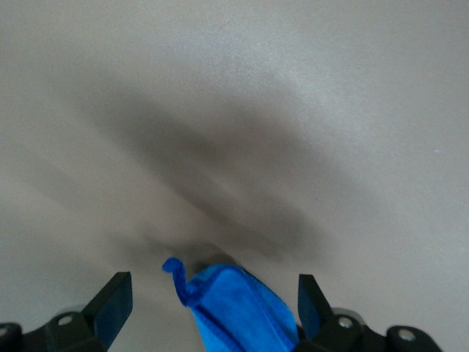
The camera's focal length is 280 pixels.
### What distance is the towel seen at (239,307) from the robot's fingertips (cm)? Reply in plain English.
I estimate 4.5 centimetres.

